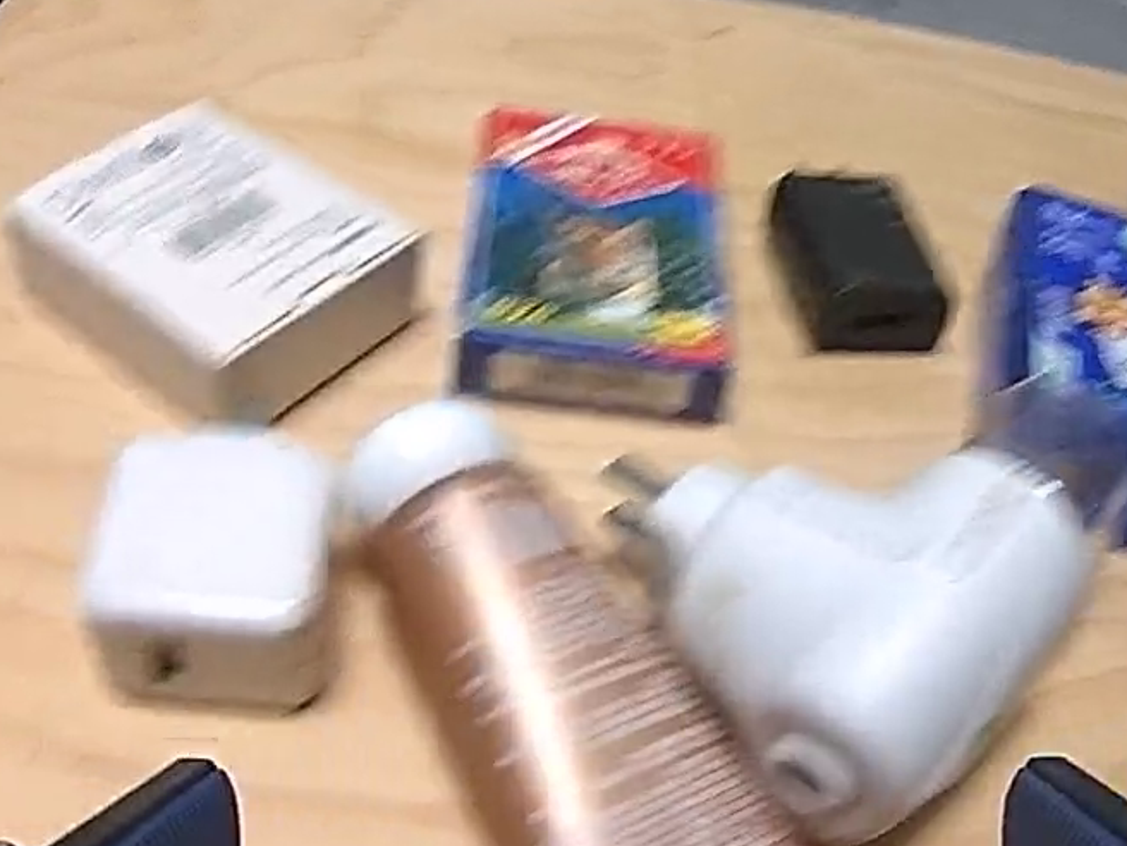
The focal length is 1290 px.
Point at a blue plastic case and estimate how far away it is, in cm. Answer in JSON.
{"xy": [1126, 355], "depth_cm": 26.6}
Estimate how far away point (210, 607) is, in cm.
19.3
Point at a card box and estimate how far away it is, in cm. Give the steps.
Location: (598, 272)
Edge pixels: (463, 250), (724, 280)
Apparent size = sqrt((724 - 463)^2 + (280 - 250)^2) = 263 px
Physical size ≈ 5.7 cm
Depth = focal length * physical size / apparent size = 1290 * 5.7 / 263 = 28.0 cm
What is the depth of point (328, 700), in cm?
21.6
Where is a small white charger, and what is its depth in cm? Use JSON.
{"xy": [210, 564], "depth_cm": 19.8}
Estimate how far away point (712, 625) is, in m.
0.201
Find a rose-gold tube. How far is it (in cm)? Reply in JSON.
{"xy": [610, 767], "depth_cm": 19.2}
